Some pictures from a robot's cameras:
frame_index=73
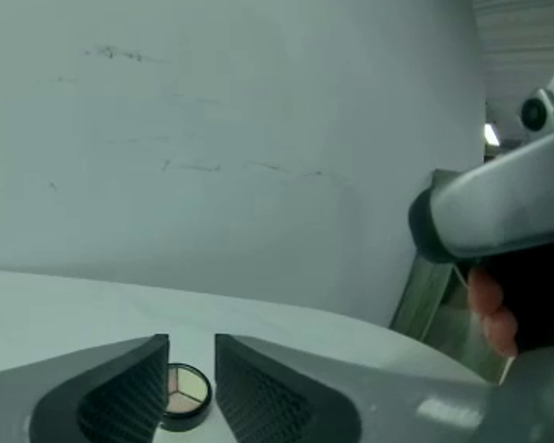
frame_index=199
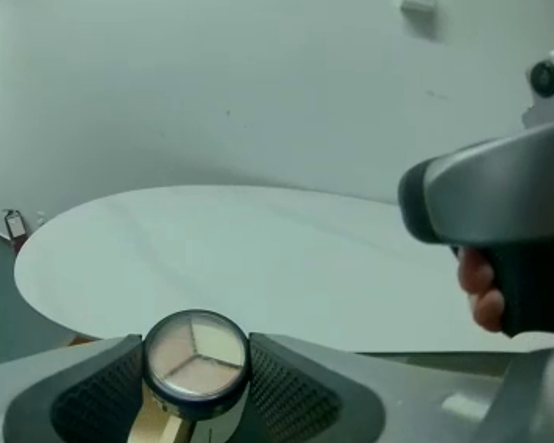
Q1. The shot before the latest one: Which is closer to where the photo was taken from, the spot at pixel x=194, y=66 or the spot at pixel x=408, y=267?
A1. spot at pixel x=194, y=66

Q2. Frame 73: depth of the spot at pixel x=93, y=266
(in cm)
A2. 25.1

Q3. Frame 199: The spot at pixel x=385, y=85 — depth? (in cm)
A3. 56.9

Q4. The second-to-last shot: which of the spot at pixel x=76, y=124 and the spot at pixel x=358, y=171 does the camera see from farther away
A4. spot at pixel x=358, y=171

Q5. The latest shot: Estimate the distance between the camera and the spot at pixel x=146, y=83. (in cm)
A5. 61.2

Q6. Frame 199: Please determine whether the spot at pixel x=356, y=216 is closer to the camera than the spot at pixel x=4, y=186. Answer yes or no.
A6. yes

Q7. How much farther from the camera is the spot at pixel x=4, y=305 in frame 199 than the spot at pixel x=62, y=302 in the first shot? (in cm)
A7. 54.6

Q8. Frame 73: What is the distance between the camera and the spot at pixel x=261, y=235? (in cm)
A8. 41.1

